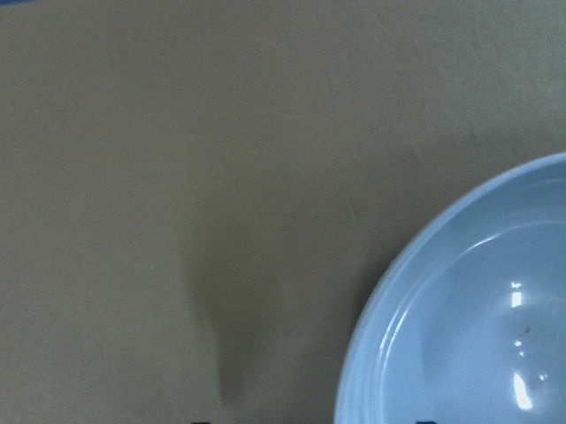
In the real scene, point column 468, row 117 and point column 57, row 173 are separated by 16 cm, point to point.
Taking depth into account, point column 336, row 34 and point column 161, row 137 are 8 cm apart.
Point column 336, row 34 is at a depth of 16 cm.
The scene depth at point column 149, row 198 is 15 cm.
From where the picture was taken, point column 468, row 117 is about 17 cm away.
Point column 167, row 87 and point column 151, row 360 sit about 10 cm from each other.
Along the camera's viewing axis, point column 167, row 87 is 15 cm out.
